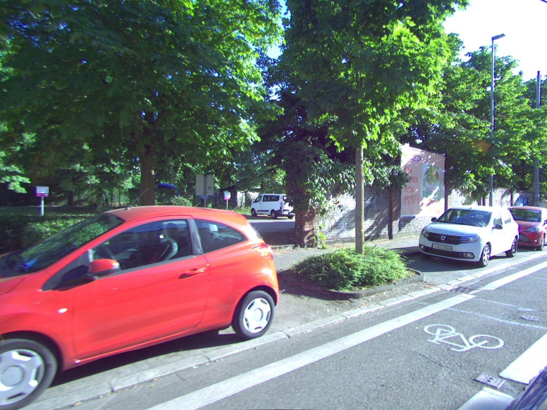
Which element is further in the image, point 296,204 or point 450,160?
point 450,160

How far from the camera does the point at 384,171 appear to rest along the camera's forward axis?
11710 millimetres

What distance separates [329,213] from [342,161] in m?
1.61

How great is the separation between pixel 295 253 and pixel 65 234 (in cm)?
599

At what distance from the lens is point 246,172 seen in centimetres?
3233

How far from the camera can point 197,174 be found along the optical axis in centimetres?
1025

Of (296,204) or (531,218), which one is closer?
(296,204)

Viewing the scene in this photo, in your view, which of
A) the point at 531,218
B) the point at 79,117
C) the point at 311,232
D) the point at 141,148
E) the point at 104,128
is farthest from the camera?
the point at 531,218

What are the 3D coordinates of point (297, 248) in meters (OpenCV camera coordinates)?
(0.67, 1.15, 9.30)

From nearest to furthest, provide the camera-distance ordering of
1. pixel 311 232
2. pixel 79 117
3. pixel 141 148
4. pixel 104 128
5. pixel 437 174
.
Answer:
pixel 79 117 → pixel 104 128 → pixel 141 148 → pixel 311 232 → pixel 437 174

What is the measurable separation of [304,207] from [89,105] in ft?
18.9

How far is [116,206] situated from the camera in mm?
3958

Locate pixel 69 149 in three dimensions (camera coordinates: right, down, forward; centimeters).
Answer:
(-437, -115, 739)

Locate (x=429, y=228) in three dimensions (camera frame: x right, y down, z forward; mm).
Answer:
(4372, 640, 9402)

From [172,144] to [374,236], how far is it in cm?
756

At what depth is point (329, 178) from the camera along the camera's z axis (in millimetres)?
9933

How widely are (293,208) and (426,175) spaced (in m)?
7.23

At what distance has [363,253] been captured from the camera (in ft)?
22.9

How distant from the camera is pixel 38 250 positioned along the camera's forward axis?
124 inches

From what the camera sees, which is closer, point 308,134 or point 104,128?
point 104,128

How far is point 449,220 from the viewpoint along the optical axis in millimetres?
9720

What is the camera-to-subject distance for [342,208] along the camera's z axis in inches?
428

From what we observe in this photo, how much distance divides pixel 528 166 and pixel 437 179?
15.2 m
